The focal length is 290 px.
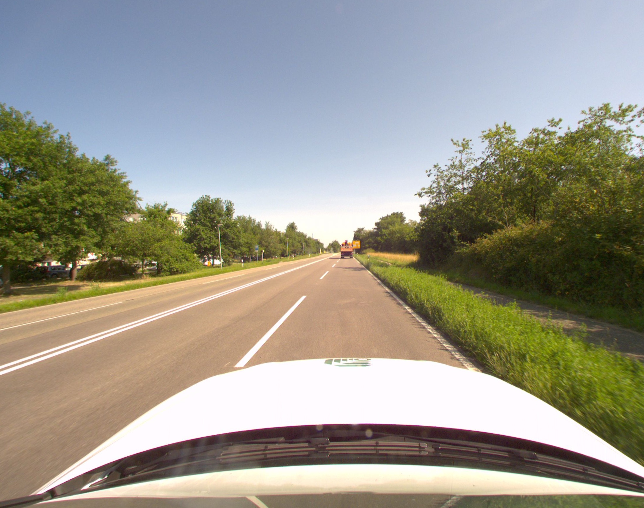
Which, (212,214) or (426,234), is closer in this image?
(426,234)

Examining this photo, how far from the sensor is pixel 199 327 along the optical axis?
6.19 metres

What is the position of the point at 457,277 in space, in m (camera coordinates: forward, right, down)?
(14.00, 6.89, 1.15)

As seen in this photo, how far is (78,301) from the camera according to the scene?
39.3ft

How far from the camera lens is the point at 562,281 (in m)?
7.76

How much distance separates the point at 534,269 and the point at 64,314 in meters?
14.5

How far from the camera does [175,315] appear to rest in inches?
290

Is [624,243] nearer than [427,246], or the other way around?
[624,243]

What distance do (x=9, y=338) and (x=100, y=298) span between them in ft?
22.8

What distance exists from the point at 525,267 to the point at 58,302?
17.9 m

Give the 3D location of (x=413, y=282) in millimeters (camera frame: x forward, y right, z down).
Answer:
(8844, 2927, 876)

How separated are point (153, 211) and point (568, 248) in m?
38.3

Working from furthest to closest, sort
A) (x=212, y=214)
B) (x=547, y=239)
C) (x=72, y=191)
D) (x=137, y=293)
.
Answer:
(x=212, y=214) > (x=72, y=191) > (x=137, y=293) > (x=547, y=239)

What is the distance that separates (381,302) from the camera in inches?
328

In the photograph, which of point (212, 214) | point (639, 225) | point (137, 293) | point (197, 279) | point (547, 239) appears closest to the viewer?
point (639, 225)

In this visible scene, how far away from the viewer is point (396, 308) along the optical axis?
734 cm

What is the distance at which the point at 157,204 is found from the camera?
36417 mm

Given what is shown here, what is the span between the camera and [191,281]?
19.5 metres

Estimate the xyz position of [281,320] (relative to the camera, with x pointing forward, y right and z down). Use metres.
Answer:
(6.49, -0.87, 1.46)

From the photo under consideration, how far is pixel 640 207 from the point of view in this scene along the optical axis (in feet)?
23.9

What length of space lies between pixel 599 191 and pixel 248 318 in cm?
1012

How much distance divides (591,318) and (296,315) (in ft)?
21.9

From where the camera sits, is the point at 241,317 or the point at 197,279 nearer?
the point at 241,317
